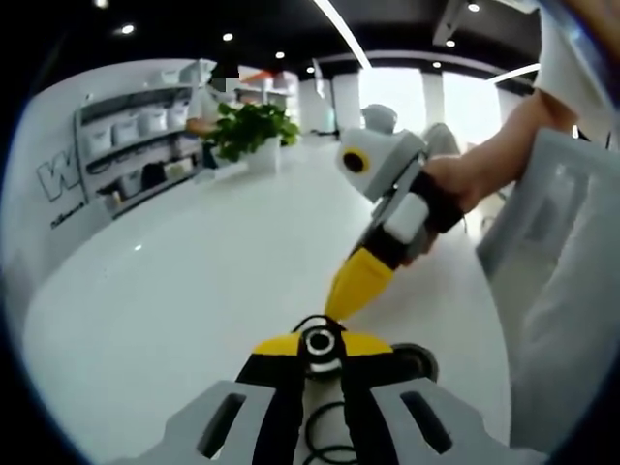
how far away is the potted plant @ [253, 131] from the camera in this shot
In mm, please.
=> around 625 millimeters
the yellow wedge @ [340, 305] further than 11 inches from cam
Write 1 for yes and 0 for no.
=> 0
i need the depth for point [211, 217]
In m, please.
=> around 0.394 meters
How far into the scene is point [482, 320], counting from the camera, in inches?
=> around 4.9 inches
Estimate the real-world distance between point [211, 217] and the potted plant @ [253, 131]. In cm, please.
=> around 40.1 centimeters
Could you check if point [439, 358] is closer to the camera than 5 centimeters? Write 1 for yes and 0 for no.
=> 0
